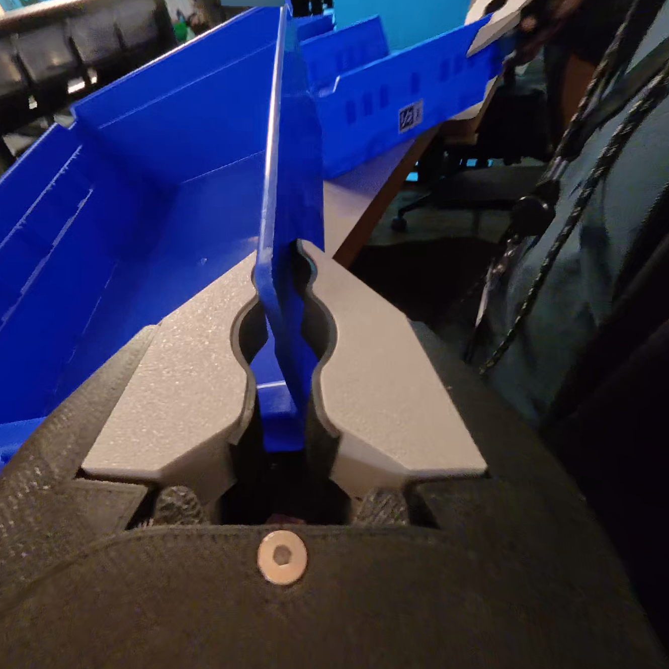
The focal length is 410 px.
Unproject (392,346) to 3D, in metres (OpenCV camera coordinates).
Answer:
(0.011, 0.001, 0.091)

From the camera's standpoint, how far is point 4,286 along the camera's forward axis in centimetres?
22.5

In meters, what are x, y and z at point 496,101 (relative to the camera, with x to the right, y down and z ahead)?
(0.564, -0.853, 1.444)

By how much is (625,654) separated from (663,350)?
0.183 m

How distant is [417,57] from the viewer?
413 mm

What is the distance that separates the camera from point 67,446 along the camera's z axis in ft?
0.214

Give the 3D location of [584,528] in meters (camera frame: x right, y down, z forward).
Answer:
(0.034, 0.026, 0.066)

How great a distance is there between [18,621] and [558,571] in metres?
0.066

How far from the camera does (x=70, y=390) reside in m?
0.244

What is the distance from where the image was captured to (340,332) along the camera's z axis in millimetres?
93

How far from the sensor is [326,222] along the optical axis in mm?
386

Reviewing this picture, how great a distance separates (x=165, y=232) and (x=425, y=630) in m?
0.329

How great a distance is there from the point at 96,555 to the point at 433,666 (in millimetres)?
40

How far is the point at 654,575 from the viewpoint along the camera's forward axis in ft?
0.719

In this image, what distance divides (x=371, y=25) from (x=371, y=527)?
0.711 meters

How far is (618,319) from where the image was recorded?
0.221 m

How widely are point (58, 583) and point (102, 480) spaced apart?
0.052ft

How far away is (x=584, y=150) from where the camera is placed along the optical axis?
313 millimetres
